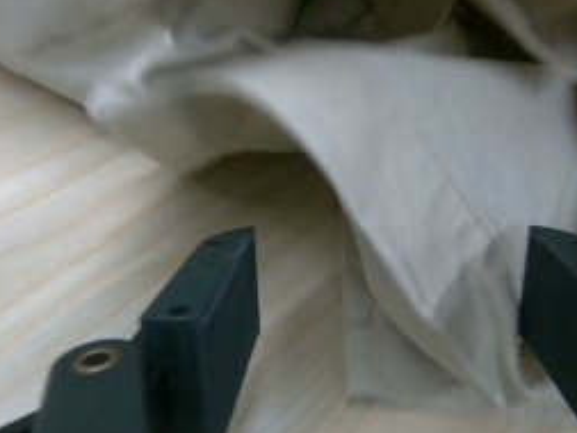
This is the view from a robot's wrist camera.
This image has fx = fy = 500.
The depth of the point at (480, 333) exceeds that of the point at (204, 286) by 1 inch.
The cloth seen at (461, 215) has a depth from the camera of 4 inches.
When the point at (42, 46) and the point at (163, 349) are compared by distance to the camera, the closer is the point at (163, 349).
